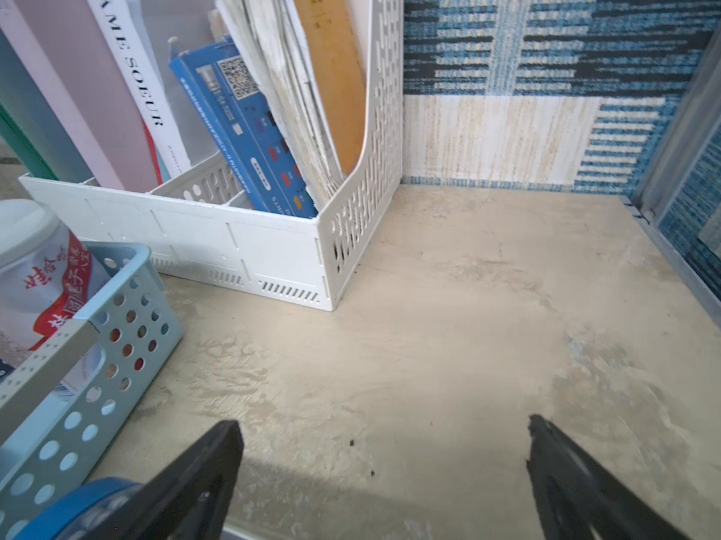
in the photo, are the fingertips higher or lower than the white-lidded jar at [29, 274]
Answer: lower
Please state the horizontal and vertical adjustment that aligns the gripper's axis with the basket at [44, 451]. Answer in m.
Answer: 0.179 m left, 0.064 m down
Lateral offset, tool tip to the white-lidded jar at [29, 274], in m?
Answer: 0.190 m left
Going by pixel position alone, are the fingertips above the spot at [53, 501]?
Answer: yes
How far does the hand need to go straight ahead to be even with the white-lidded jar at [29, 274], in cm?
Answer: approximately 7.8 cm
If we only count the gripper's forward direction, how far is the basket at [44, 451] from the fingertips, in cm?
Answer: approximately 3.8 cm
